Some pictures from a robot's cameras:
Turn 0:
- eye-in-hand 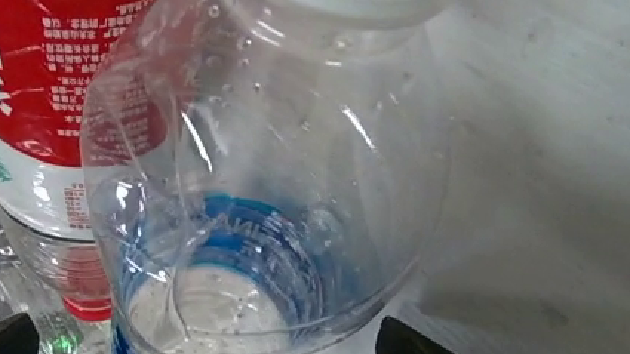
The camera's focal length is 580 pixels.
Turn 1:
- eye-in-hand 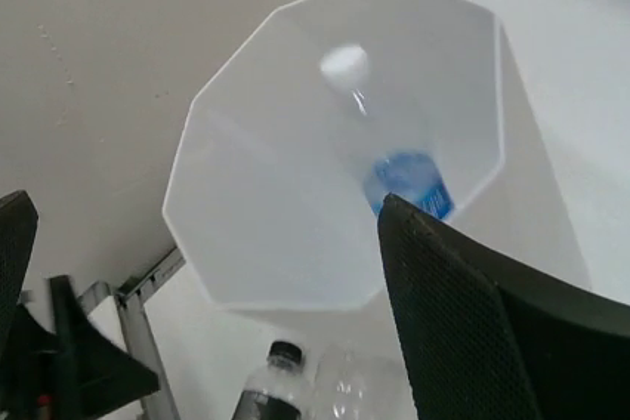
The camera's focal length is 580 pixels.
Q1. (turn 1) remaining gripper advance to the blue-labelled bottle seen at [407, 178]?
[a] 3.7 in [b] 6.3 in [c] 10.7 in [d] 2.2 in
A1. b

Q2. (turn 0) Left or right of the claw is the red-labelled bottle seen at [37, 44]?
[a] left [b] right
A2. a

